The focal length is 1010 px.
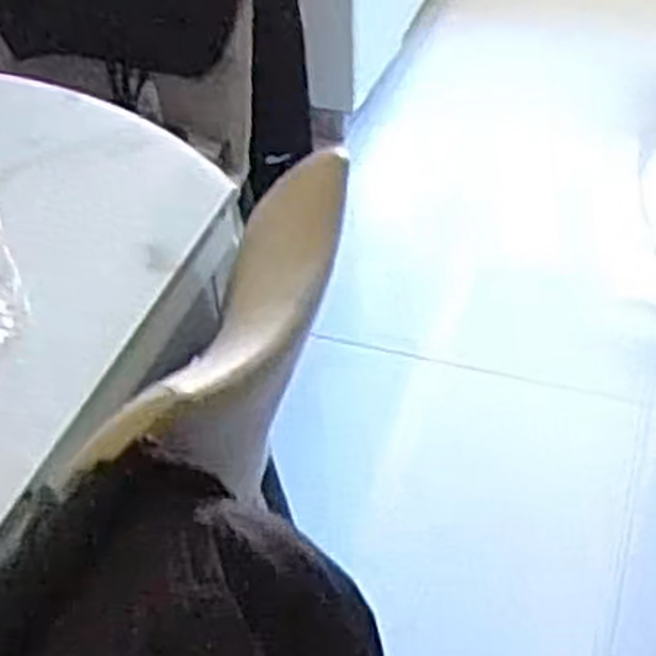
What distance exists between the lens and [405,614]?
2.681 meters

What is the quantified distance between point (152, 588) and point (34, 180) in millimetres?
599

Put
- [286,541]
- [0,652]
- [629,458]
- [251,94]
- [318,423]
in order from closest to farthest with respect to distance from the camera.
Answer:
1. [0,652]
2. [286,541]
3. [251,94]
4. [318,423]
5. [629,458]

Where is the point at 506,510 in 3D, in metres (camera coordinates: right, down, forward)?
(0.499, 0.512, 2.755)

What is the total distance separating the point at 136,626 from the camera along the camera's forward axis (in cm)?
62.7

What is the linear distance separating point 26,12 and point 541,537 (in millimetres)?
1819

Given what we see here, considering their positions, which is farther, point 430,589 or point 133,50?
point 430,589

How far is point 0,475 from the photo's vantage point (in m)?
0.969

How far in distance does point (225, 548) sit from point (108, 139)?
0.662 m

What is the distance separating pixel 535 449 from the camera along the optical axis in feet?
9.022

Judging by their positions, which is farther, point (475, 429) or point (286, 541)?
point (475, 429)

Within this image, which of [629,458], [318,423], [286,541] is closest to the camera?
[286,541]

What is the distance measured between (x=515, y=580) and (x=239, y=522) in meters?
2.146

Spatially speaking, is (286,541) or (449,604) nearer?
(286,541)

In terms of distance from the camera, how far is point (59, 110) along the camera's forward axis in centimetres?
122.3

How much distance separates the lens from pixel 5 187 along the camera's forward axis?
3.536ft

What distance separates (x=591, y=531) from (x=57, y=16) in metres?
1.827

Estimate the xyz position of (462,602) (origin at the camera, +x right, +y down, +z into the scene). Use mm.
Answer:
(369, 752, 2687)

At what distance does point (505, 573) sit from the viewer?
2710mm

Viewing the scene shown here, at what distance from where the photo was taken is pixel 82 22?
5.752ft

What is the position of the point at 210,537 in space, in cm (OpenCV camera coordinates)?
(-7.7, 13.9, 66.3)

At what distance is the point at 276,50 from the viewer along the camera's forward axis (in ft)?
5.581

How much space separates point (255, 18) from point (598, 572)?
172.4 centimetres
